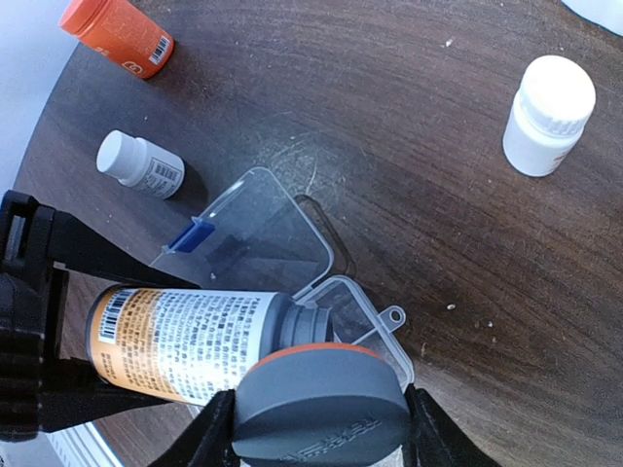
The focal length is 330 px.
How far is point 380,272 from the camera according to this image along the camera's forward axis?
6.38 inches

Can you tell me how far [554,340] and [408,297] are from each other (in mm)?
78

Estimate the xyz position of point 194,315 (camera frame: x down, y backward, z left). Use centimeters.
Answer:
(3.1, -11.2, 4.4)

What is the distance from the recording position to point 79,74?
0.363 m

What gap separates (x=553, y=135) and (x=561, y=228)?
55 mm

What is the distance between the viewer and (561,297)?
126 mm

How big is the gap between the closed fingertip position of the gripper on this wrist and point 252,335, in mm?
33

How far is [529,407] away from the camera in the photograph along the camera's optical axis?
122mm

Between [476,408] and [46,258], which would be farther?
[476,408]

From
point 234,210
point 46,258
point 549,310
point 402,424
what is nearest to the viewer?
point 402,424

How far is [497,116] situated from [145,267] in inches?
7.49

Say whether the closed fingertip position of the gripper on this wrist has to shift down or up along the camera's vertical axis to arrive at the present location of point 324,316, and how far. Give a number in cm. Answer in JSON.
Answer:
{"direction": "up", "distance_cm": 2.4}

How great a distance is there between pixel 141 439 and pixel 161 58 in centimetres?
33.6

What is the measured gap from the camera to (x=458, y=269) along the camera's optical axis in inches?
5.83

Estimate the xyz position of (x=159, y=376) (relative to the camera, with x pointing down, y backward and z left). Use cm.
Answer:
(5.4, -10.6, 5.9)

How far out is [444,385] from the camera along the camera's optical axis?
140 mm

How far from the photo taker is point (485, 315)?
139 mm

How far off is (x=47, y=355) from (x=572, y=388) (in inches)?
9.97

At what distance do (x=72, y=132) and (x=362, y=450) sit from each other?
0.448m

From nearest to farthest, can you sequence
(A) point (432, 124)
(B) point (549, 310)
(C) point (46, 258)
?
(C) point (46, 258) < (B) point (549, 310) < (A) point (432, 124)

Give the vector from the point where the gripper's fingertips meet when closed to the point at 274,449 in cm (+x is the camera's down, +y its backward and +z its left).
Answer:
(0.4, 1.7, 1.3)

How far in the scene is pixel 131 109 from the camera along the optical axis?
10.76 inches

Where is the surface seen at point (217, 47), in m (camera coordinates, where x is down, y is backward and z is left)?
(-0.155, -0.240, 0.083)

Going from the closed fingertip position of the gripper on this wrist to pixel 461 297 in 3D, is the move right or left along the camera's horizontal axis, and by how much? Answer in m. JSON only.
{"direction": "right", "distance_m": 0.068}

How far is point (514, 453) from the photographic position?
0.389ft

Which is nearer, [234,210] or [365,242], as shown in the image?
[365,242]

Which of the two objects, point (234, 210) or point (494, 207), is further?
point (234, 210)
